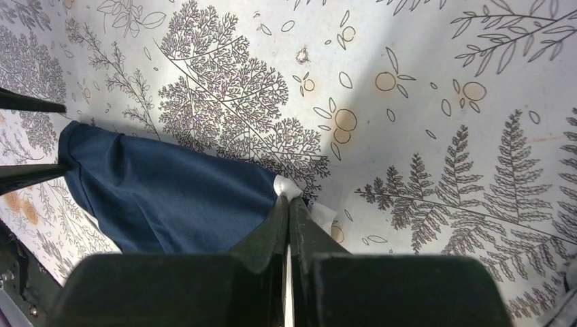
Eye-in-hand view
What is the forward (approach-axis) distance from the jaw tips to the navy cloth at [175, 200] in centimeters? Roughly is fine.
2 centimetres
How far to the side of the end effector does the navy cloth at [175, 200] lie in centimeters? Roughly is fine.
left by 7 centimetres
